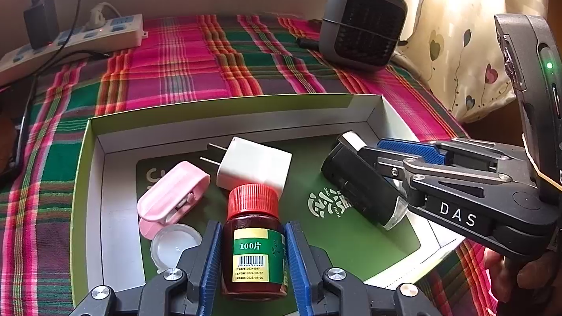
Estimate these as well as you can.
The real-world width of the pink clip is close to 23 mm.
From the camera's viewpoint, the closer of the power strip and the brown pill bottle is the brown pill bottle.
From the power strip seen at (70, 42) to the white charger plug seen at (254, 165) it is 294 mm.
